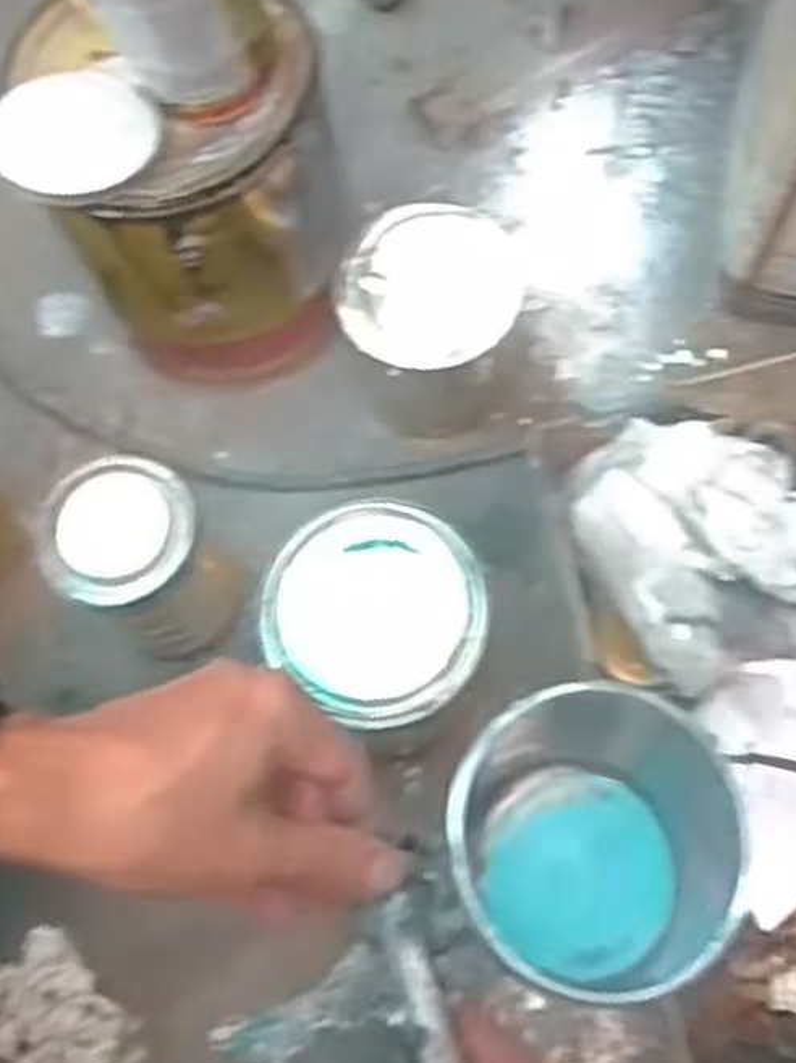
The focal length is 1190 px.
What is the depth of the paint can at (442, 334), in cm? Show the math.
Opposite edges: (429, 203), (429, 437)
Physical size ≈ 13.8 cm
Apparent size = 437 − 203 = 234 px
Depth = focal length × physical size / apparent size = 1190 × 13.8 / 234 = 70.2 cm
